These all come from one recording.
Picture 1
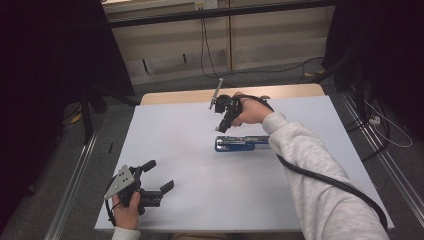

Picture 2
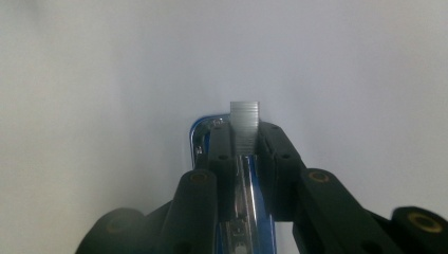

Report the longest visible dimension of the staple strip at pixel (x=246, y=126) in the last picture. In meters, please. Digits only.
0.023
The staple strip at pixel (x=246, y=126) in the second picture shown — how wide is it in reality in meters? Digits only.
0.011
